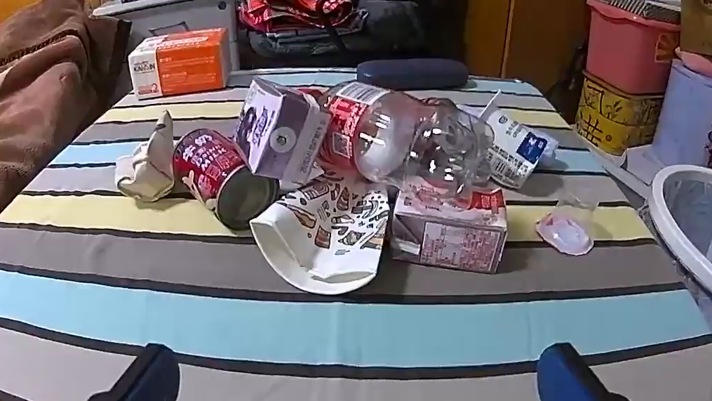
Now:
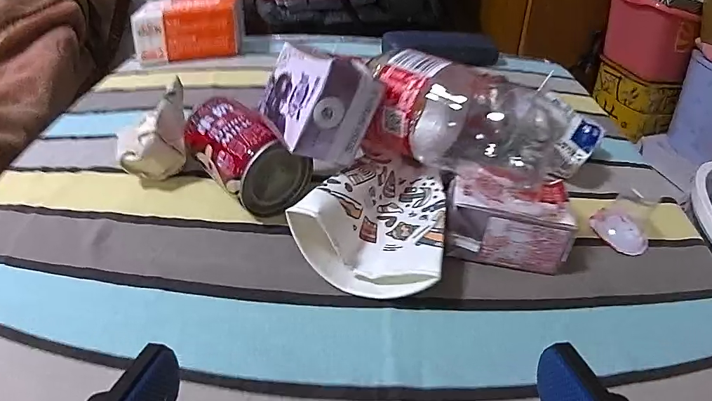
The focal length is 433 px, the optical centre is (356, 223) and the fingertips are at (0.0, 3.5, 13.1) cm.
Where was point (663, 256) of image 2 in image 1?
[607, 255]
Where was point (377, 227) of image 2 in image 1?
[331, 235]
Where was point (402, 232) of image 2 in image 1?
[352, 239]
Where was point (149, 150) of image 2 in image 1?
[142, 175]
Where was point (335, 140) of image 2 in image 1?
[290, 162]
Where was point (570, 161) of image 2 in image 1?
[517, 172]
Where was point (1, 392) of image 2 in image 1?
[15, 373]
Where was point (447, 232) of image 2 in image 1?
[389, 237]
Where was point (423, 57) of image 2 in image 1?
[365, 88]
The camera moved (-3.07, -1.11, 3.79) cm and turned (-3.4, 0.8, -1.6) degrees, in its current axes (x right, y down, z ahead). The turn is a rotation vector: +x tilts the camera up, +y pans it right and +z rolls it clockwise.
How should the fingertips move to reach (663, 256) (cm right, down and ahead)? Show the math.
In image 1: (607, 255)
Lens distortion: too large to triangulate
Estimated depth ≈ 24.3 cm
Right of the camera ≈ 21.1 cm
Down from the camera ≈ 2.3 cm
From the fingertips = (right, down, depth) − fingertips = (21.1, 2.3, 24.3) − (0.0, 3.5, 13.1) = (21.1, -1.2, 11.2) cm
Between the fingers? no
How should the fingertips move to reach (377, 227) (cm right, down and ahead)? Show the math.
In image 1: (331, 235)
Lens distortion: small
With the camera's turn undone = (331, 235) rotated by (3.4, -0.8, 1.6) degrees = (325, 209)
Disparity in x = 325 − 377 = -52 px
Pixels from centre = 325 − 356 = -31 px
Depth = (focal length × move right − pixels from centre × move ahead) / disparity = (433 × (-3.07) − (-31) × 3.79) / (-52) = (-1329.31 − (-117.49)) / (-52) = -1211.82 / (-52) = 23.3 cm
Right of the camera = (x − centre x) × depth / focal length = (377 − 356) × 23.3 / 433 = 1.1 cm
Down from the camera = (y − centre y) × depth / focal length = (227 − 223) × 23.3 / 433 = 0.2 cm
From the fingertips = (right, down, depth) − fingertips = (1.1, 0.2, 23.3) − (0.0, 3.5, 13.1) = (1.1, -3.3, 10.2) cm
Between the fingers? no
